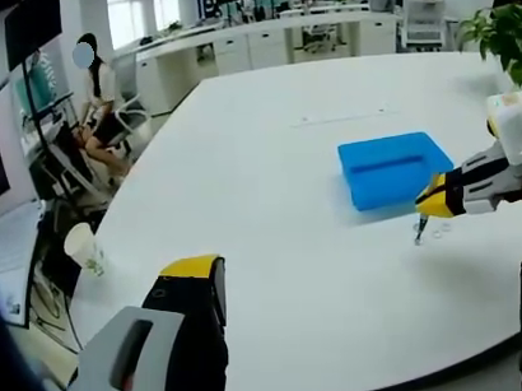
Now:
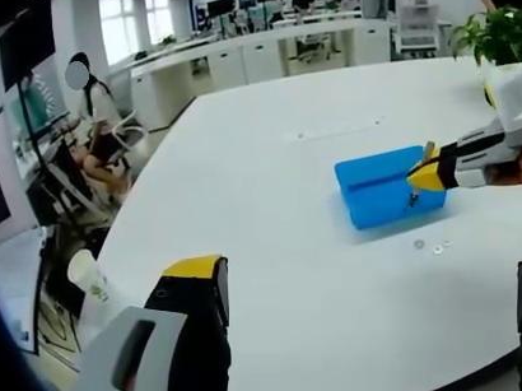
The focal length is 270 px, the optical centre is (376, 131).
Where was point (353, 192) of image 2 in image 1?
[355, 175]
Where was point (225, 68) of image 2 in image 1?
[231, 54]
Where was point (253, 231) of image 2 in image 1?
[254, 209]
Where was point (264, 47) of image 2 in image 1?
[270, 36]
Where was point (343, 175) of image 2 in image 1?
[346, 156]
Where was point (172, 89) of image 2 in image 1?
[176, 75]
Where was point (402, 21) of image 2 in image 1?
[409, 15]
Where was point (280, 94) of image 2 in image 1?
[285, 80]
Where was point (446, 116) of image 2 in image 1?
[449, 107]
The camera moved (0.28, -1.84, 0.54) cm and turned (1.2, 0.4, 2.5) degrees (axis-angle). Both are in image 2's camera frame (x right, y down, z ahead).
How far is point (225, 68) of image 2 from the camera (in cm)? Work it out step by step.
Same point in image 1: (231, 54)
Lens distortion: too large to triangulate
Depth by eye ≈ 240.1 cm
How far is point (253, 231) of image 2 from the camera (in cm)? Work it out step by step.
Same point in image 1: (254, 209)
Lens distortion: too large to triangulate
Depth by eye ≈ 38.4 cm
